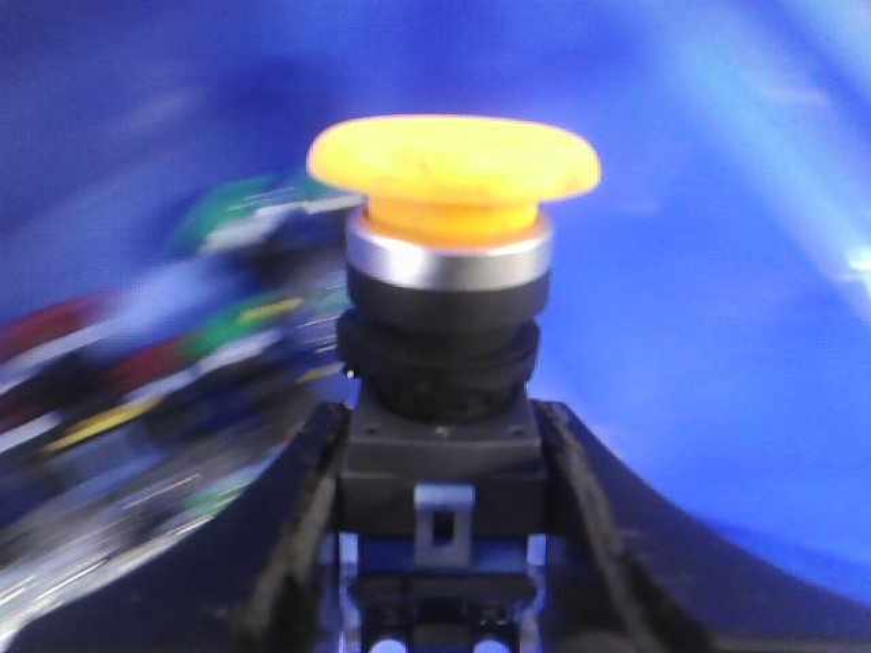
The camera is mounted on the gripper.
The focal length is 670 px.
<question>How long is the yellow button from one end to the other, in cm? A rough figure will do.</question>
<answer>4</answer>
